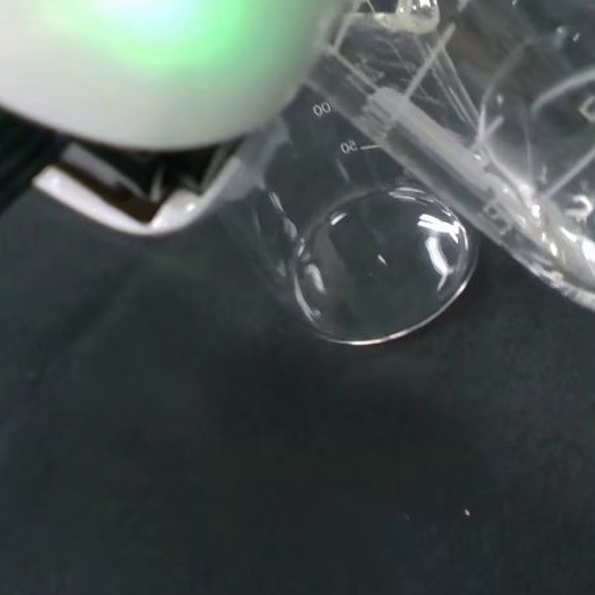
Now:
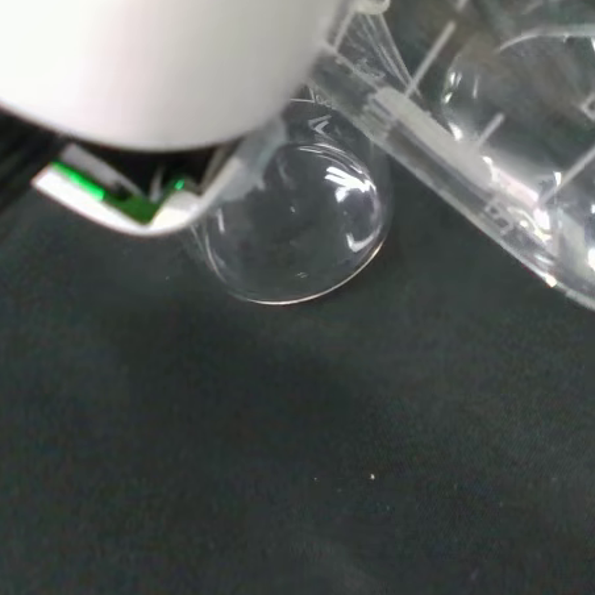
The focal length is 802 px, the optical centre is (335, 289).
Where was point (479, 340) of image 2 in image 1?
[577, 366]
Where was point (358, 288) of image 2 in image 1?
[447, 323]
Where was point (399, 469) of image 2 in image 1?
[495, 504]
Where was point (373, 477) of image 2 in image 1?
[467, 513]
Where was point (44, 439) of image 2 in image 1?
[141, 484]
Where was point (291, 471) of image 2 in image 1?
[381, 509]
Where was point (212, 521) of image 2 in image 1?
[301, 563]
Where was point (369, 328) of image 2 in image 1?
[459, 361]
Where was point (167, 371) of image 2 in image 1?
[258, 414]
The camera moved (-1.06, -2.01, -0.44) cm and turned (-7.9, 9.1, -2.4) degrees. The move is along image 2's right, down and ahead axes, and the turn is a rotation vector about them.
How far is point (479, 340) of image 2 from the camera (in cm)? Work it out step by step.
In image 1: (577, 366)
Lens distortion: small
Without the rotation = (577, 366) rotated by (7.9, -9.1, 2.4) degrees = (441, 261)
Parallax in y = 261 − 340 = -79 px
Pixels from centre = 261 − 289 = -28 px
Depth = (focal length × move down − pixels from centre × move ahead) ÷ parallax = (802 × (-2.01) − (-28) × (-0.44)) ÷ (-79) = (-1612.02 − 12.32) ÷ (-79) = -1624.34 ÷ (-79) = 20.6 cm
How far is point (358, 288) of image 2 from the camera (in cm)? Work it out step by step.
In image 1: (447, 323)
Lens distortion: small
Without the rotation = (447, 323) rotated by (7.9, -9.1, 2.4) degrees = (320, 214)
Parallax in y = 214 − 288 = -74 px
Pixels from centre = 214 − 289 = -75 px
Depth = (focal length × move down − pixels from centre × move ahead) ÷ parallax = (802 × (-2.01) − (-75) × (-0.44)) ÷ (-74) = (-1612.02 − 33) ÷ (-74) = -1645.02 ÷ (-74) = 22.2 cm
